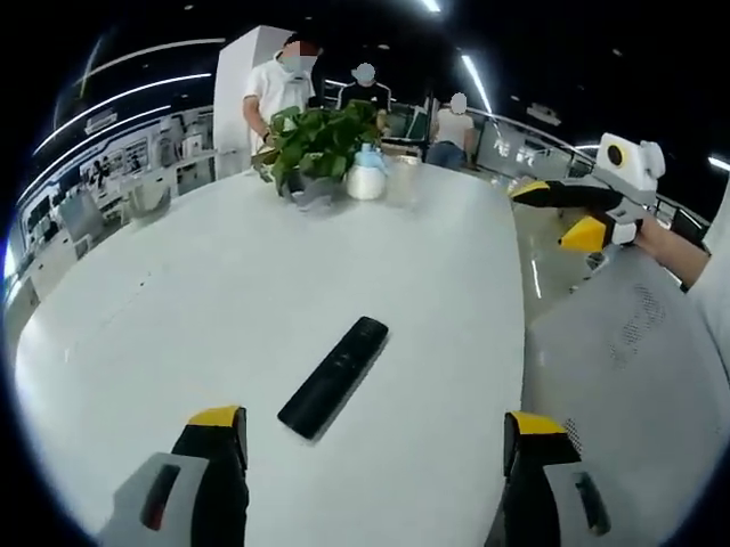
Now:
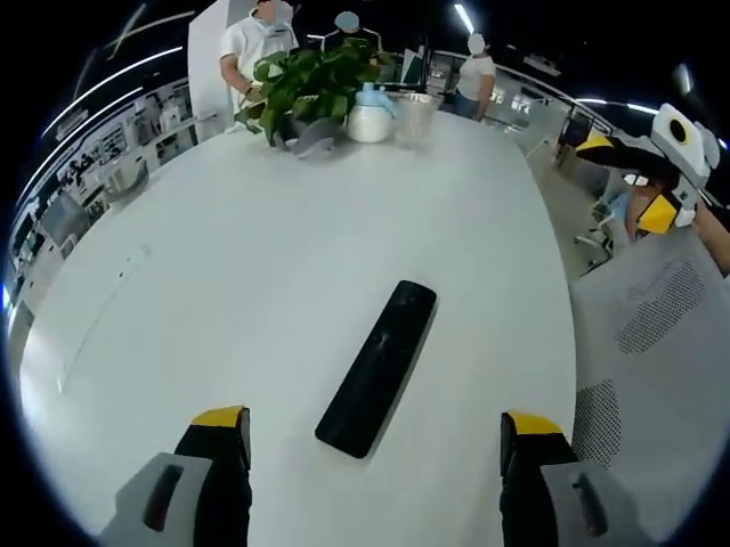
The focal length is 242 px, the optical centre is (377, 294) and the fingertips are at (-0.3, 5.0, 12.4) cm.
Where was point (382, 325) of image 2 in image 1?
[341, 347]
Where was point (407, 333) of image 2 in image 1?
[360, 355]
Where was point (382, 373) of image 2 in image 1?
[337, 380]
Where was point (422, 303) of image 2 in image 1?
[375, 334]
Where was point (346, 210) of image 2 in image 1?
[332, 258]
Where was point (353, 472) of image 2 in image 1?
[303, 451]
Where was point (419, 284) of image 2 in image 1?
[375, 320]
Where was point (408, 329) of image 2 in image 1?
[361, 352]
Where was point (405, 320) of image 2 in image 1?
[359, 346]
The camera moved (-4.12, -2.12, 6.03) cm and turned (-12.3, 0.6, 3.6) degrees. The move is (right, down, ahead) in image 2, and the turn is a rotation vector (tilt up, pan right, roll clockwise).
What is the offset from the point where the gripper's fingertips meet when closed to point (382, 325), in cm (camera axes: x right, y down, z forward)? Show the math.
Same point in image 1: (341, 347)
Lens distortion: small
Without the rotation = (341, 347) rotated by (12.3, -0.6, -3.6) degrees = (341, 296)
Disparity in x = 341 − 382 = -41 px
Pixels from centre = 341 − 377 = -36 px
Depth = (focal length × move right − pixels from centre × move ahead) / disparity = (242 × (-4.12) − (-36) × 6.03) / (-41) = (-997.04 − (-217.08)) / (-41) = -779.96 / (-41) = 19.0 cm
Right of the camera = (x − centre x) × depth / focal length = (382 − 377) × 19.0 / 242 = 0.4 cm
Down from the camera = (y − centre y) × depth / focal length = (325 − 294) × 19.0 / 242 = 2.4 cm
Offset = (right, down, depth) − fingertips = (0.4, 2.4, 19.0) − (-0.3, 5.0, 12.4) = (0.7, -2.6, 6.6) cm
Between the fingers? no
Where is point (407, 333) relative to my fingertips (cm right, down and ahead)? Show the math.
Same point in image 1: (360, 355)
Lens distortion: small
Without the rotation = (360, 355) rotated by (12.3, -0.6, -3.6) degrees = (360, 303)
Disparity in x = 360 − 407 = -47 px
Pixels from centre = 360 − 377 = -17 px
Depth = (focal length × move right − pixels from centre × move ahead) / disparity = (242 × (-4.12) − (-17) × 6.03) / (-47) = (-997.04 − (-102.51)) / (-47) = -894.53 / (-47) = 19.0 cm
Right of the camera = (x − centre x) × depth / focal length = (407 − 377) × 19.0 / 242 = 2.4 cm
Down from the camera = (y − centre y) × depth / focal length = (333 − 294) × 19.0 / 242 = 3.1 cm
Offset = (right, down, depth) − fingertips = (2.4, 3.1, 19.0) − (-0.3, 5.0, 12.4) = (2.7, -1.9, 6.6) cm
Between the fingers? no
